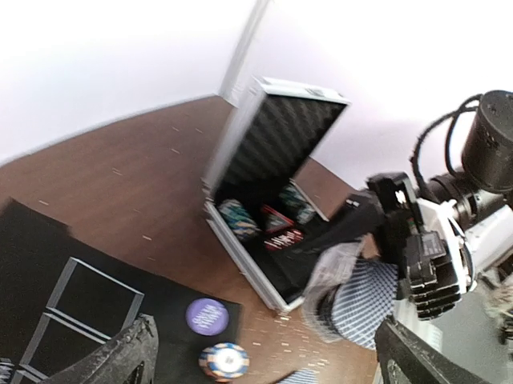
Should a rope on the held card pack near (361, 294) be pulled leftwards to centre it in the frame?
Answer: yes
A shout from the camera bounces off each object. Which of the held card pack near (361, 294) or the purple disc near (208, 316) sends its echo back quicker?
Answer: the held card pack
If something moved straight from the lens to each object at the same pace, which trip, to the held card pack near (361, 294) or the purple disc near (208, 316), would be slower?
Answer: the purple disc
Leave the rightmost of the two items and take the other. Which one gets taken, the purple disc near (208, 316) or the held card pack near (361, 294)?
Answer: the purple disc
